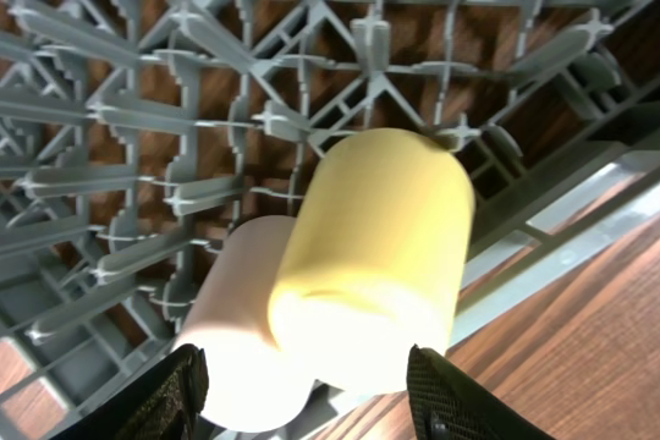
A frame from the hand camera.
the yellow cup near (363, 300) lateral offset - 1.8 centimeters to the right
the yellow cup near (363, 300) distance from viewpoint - 12.8 centimeters
